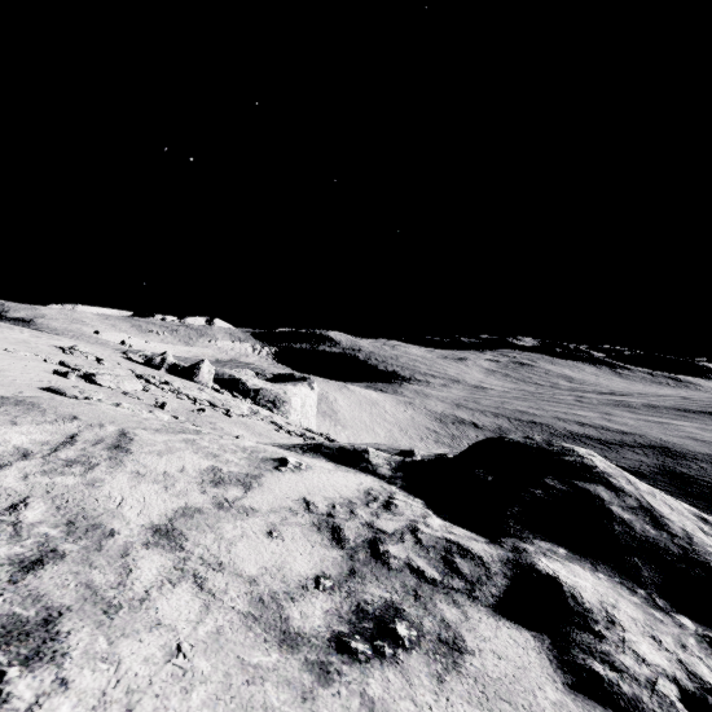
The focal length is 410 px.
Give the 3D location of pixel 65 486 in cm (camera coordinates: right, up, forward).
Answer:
(-417, -187, 588)

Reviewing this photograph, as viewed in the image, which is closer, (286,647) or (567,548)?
(286,647)

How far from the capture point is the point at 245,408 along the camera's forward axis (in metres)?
29.3

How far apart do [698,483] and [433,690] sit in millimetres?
99457

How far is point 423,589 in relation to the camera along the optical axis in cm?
568

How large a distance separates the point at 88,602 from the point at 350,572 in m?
3.04

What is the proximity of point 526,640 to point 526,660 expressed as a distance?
1.18 ft

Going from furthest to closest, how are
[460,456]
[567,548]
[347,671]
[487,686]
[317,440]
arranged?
1. [317,440]
2. [460,456]
3. [567,548]
4. [487,686]
5. [347,671]

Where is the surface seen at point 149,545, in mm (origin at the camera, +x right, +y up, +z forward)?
(-2553, -2339, 5125)

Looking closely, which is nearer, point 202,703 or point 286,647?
point 202,703

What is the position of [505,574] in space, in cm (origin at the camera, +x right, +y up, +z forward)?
(219, -322, 634)

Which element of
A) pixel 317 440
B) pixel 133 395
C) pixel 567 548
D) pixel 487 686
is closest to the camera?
pixel 487 686

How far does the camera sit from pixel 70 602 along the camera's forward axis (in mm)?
3968

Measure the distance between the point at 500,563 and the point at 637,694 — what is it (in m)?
2.05

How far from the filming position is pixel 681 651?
18.3 ft

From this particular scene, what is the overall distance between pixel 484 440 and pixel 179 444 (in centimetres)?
814

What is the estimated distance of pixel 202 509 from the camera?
20.5ft

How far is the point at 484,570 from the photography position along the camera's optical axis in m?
6.32

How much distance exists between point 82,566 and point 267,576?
80.1 inches

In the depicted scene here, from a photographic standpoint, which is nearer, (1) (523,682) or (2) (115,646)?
(2) (115,646)

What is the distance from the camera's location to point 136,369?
31.4 metres

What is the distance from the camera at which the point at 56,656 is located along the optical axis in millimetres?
3365

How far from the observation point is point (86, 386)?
17557 millimetres
